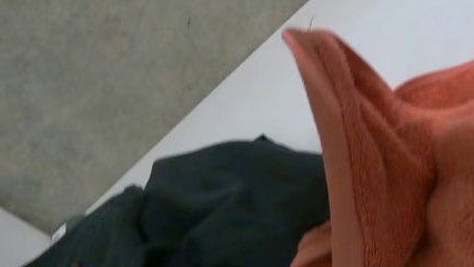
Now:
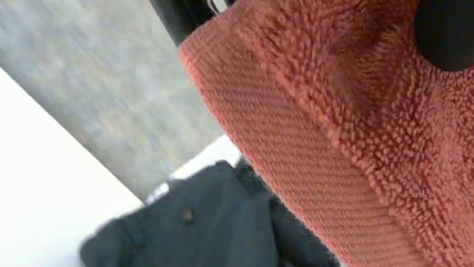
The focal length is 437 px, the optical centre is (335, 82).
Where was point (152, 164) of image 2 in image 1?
[65, 196]
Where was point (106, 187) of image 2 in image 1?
[0, 234]
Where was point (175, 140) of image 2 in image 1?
[90, 164]
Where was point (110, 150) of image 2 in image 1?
[8, 187]
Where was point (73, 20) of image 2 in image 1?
out of view
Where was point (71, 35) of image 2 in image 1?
out of view
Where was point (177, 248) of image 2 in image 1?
out of view
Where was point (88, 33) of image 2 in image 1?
out of view
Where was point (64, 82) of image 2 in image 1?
out of view
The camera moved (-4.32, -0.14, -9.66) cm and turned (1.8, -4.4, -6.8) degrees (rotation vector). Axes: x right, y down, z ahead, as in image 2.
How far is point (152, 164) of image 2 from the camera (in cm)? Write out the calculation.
Same point in image 1: (65, 196)
Lens distortion: small
Corrected for the turn = (65, 196) rotated by (-1.8, 4.4, 6.8) degrees = (96, 176)
Parallax in x = 96 - 152 = -56 px
Pixels from centre = 96 - 335 = -239 px
Depth = (focal length * move right - pixels from centre * move ahead) / parallax = (437 * (-4.32) - (-239) * (-9.66)) / (-56) = (-1887.84 - 2308.74) / (-56) = -4196.58 / (-56) = 74.9 cm
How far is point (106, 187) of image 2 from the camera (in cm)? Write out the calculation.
Same point in image 1: (0, 234)
Lens distortion: small
Corrected for the turn = (0, 234) rotated by (-1.8, 4.4, 6.8) degrees = (32, 204)
Parallax in x = 32 - 106 = -74 px
Pixels from centre = 32 - 335 = -303 px
Depth = (focal length * move right - pixels from centre * move ahead) / parallax = (437 * (-4.32) - (-303) * (-9.66)) / (-74) = (-1887.84 - 2926.98) / (-74) = -4814.82 / (-74) = 65.1 cm
